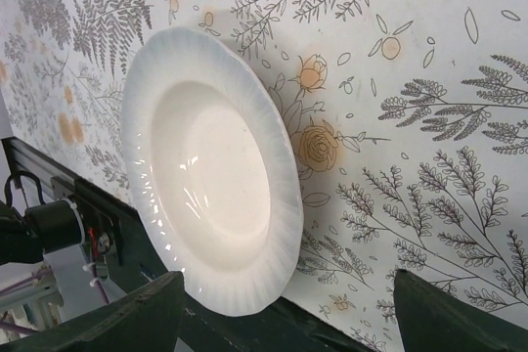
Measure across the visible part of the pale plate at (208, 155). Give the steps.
Real span ≈ 17.3 cm
Edge pixels: (183, 27), (239, 315)
Apparent span = sqrt((239 - 183)^2 + (315 - 27)^2) = 293 px
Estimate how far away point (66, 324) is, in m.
0.091
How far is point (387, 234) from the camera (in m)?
0.203
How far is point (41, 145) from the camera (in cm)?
55.7
